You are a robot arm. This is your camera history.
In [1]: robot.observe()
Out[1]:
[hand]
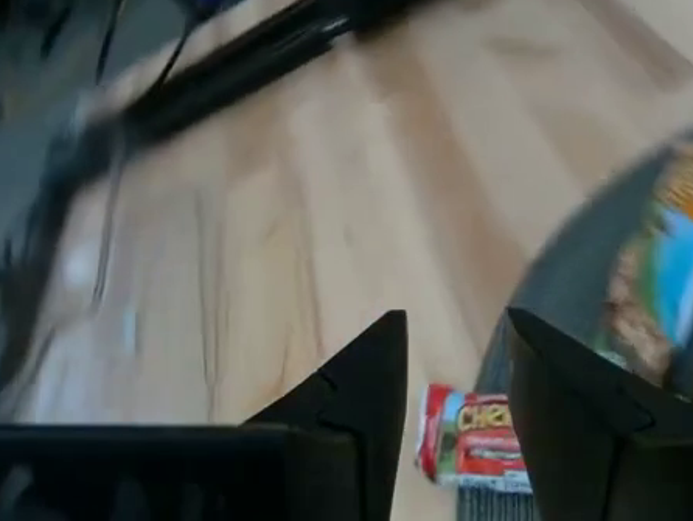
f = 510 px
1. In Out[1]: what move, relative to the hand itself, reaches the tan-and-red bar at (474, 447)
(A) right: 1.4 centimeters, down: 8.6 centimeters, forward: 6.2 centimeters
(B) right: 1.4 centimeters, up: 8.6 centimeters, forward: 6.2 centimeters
A
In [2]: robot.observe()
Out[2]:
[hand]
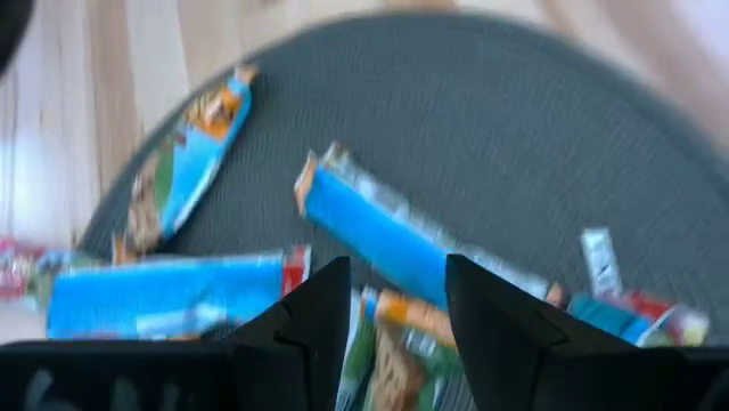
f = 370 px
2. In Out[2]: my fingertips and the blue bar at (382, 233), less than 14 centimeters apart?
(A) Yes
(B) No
A
